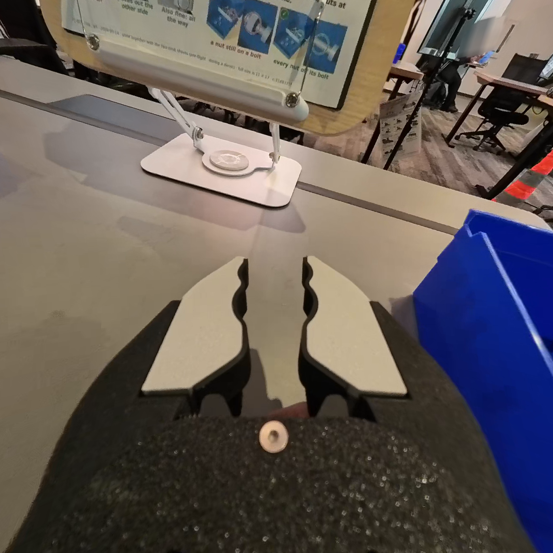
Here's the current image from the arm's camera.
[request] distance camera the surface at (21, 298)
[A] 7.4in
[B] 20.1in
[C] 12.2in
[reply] A
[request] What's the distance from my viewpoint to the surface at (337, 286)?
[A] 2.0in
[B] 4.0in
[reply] B
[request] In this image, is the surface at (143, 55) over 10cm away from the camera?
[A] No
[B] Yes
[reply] B
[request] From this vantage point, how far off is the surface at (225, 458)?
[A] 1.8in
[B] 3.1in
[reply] A
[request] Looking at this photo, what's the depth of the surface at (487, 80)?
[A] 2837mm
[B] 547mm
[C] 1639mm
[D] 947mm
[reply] A
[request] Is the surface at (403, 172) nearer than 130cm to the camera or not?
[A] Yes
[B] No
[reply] B
